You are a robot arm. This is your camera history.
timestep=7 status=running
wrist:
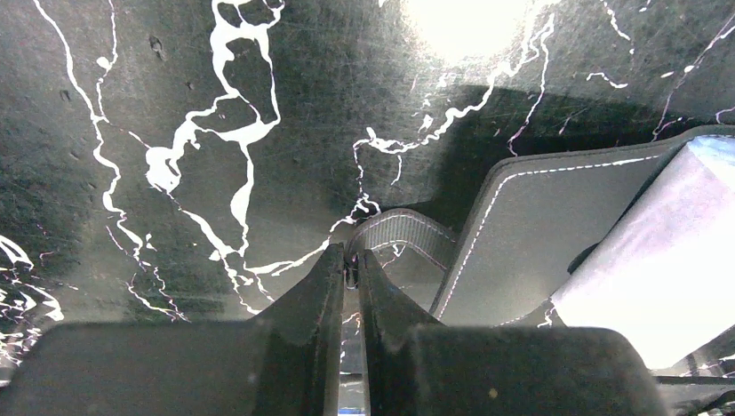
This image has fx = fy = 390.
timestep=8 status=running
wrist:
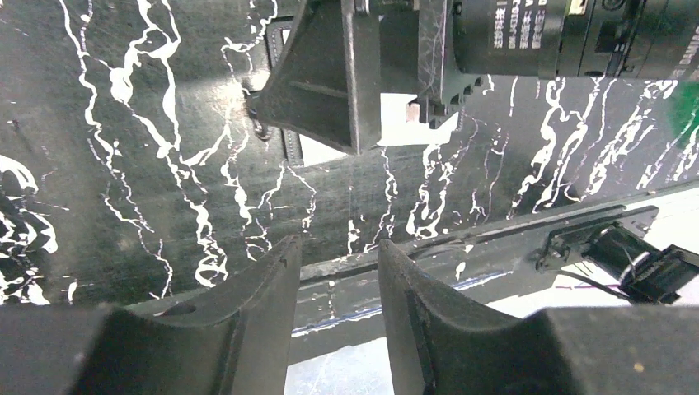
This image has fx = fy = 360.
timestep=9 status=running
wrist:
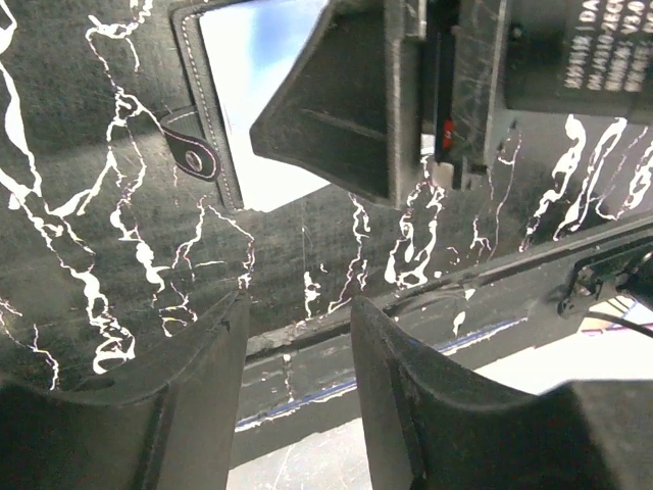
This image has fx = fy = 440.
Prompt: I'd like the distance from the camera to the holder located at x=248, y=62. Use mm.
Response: 206 millimeters

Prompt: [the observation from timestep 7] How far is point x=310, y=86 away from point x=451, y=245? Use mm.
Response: 86 millimeters

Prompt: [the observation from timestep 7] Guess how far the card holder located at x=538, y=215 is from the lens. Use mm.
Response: 126 millimeters

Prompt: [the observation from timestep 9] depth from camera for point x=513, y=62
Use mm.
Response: 123 millimeters

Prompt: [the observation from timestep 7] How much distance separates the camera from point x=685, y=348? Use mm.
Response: 160 millimeters

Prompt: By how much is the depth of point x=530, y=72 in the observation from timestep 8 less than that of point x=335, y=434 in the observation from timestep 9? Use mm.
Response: 286 millimeters

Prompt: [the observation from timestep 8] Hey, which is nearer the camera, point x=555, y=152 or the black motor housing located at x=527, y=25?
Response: the black motor housing located at x=527, y=25

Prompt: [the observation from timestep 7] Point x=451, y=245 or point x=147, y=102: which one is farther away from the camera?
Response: point x=451, y=245

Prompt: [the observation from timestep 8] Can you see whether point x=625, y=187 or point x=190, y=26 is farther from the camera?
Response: point x=625, y=187

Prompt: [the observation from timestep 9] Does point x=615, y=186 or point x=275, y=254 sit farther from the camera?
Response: point x=615, y=186

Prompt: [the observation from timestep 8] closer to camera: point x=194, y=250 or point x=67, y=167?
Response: point x=67, y=167

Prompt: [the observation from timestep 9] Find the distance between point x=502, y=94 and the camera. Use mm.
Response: 128 millimeters

